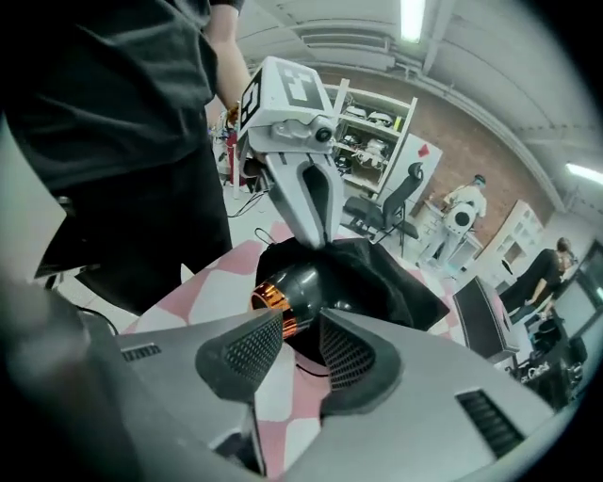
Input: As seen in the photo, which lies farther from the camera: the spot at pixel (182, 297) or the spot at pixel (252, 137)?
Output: Probably the spot at pixel (182, 297).
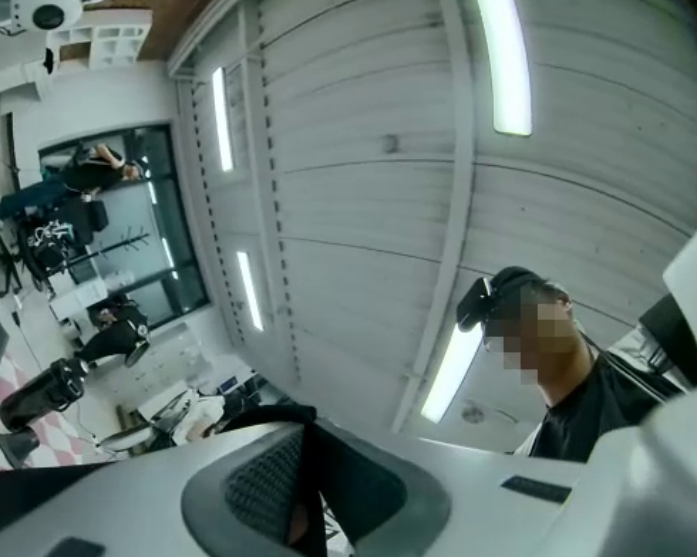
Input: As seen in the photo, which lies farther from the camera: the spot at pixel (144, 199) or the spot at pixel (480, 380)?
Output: Probably the spot at pixel (144, 199).
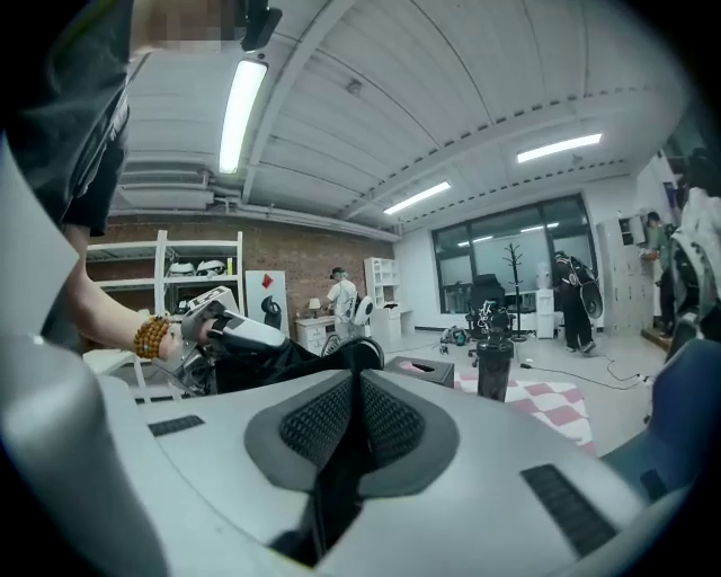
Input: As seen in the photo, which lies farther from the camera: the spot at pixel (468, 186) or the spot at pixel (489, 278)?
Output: Probably the spot at pixel (468, 186).
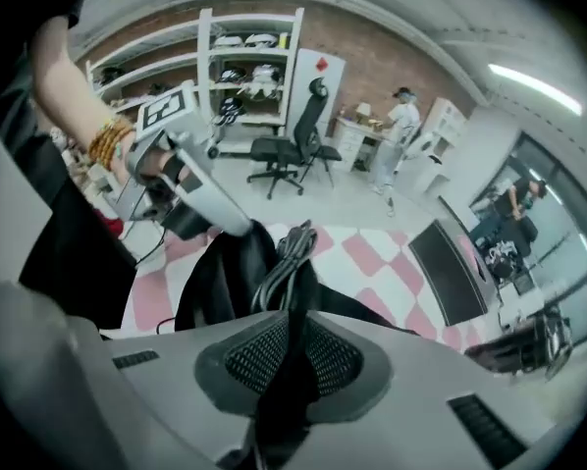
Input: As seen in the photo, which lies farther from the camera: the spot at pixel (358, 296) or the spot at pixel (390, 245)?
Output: Probably the spot at pixel (390, 245).
